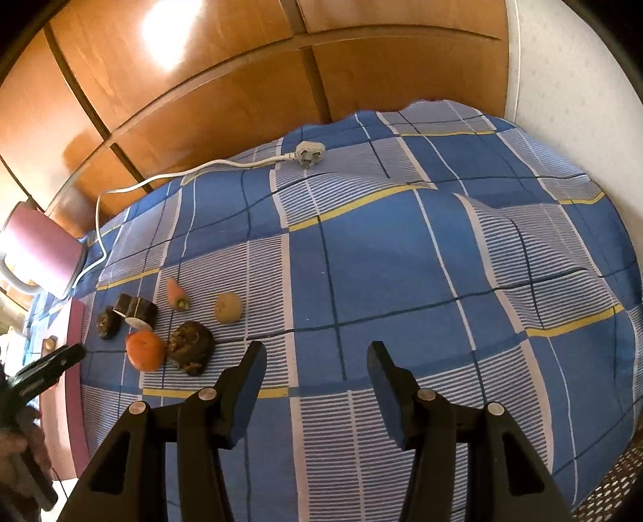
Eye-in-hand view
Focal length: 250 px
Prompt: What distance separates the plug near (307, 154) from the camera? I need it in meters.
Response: About 0.277 meters

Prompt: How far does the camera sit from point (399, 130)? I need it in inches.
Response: About 11.4 inches

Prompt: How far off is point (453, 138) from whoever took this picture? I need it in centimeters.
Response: About 26.4 centimeters

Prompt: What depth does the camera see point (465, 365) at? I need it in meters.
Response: About 0.141 meters

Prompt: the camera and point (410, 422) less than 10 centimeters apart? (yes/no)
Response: Yes

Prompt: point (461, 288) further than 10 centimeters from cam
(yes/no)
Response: Yes

